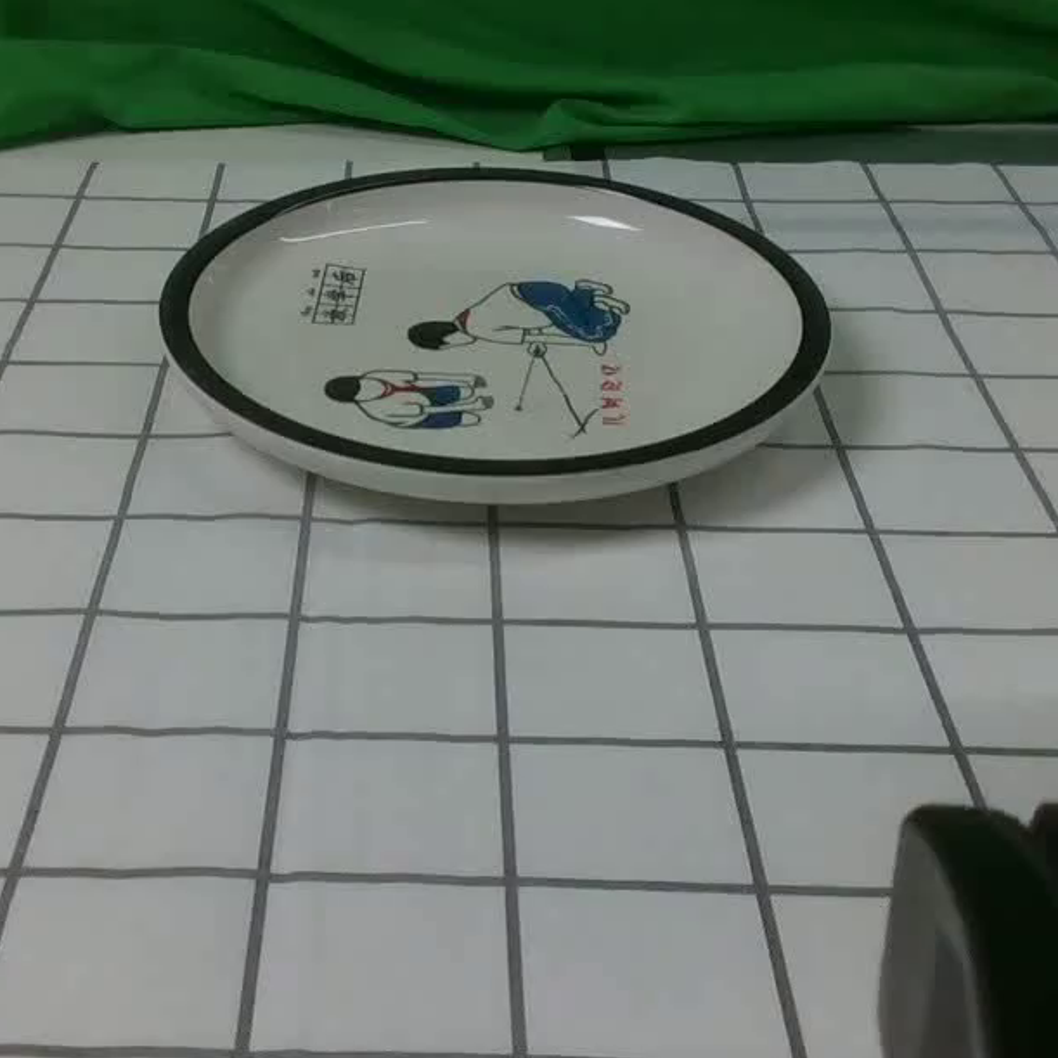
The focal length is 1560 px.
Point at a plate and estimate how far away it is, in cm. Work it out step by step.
Location: (473, 335)
Edges: (163, 335), (828, 335)
Size in pixels = 828 - 163 = 665 px
True size: about 18.3 cm
Depth = focal length * true size / size in pixels = 1560 * 18.3 / 665 = 42.9 cm
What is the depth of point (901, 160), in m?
0.586
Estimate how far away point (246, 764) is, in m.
0.325
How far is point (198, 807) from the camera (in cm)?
31.4
